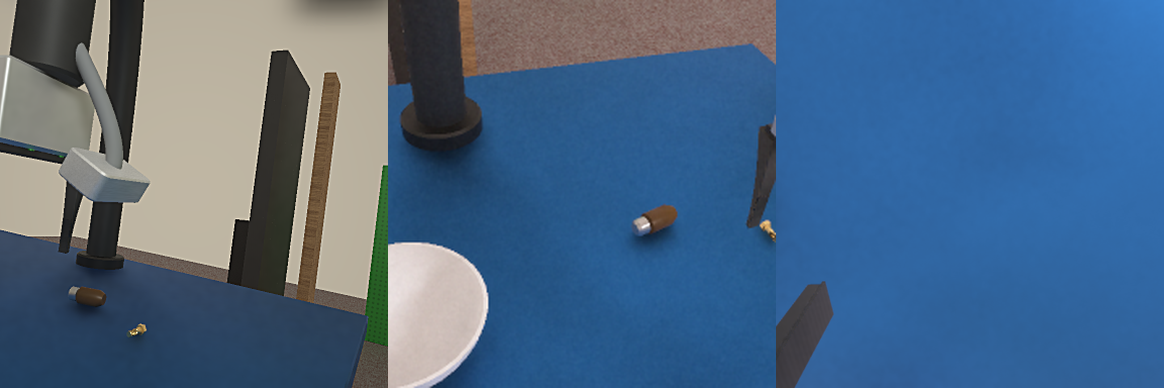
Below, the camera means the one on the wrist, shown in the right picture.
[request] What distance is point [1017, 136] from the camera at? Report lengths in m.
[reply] 0.142 metres.
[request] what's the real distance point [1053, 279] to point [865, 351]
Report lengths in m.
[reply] It's about 0.112 metres.
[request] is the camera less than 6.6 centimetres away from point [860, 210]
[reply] no
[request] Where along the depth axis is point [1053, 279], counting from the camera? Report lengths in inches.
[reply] About 6.8 inches.
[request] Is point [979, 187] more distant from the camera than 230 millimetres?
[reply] no
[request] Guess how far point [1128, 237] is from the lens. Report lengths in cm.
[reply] The camera is 15.9 centimetres from point [1128, 237].
